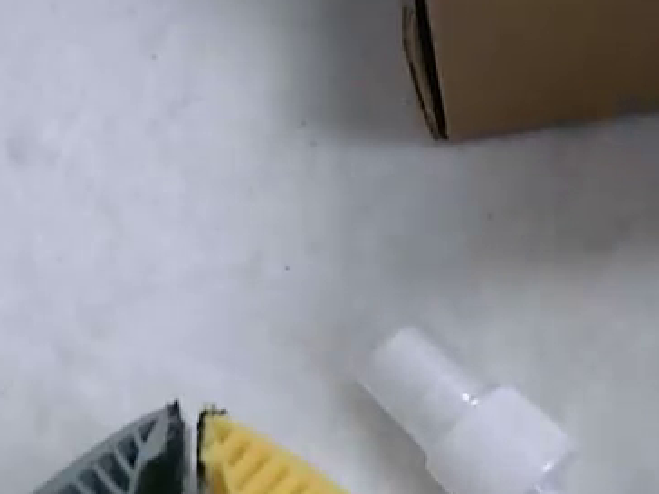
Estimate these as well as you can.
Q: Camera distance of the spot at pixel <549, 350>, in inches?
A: About 6.6 in.
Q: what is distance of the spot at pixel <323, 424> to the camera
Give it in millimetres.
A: Maybe 171 mm.
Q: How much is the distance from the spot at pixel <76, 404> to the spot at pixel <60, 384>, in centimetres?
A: approx 0.7 cm
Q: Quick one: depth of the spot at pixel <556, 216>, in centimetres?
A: Depth: 18.1 cm.
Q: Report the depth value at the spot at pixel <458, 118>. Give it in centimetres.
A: The depth is 18.0 cm.
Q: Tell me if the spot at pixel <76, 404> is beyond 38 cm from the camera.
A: no
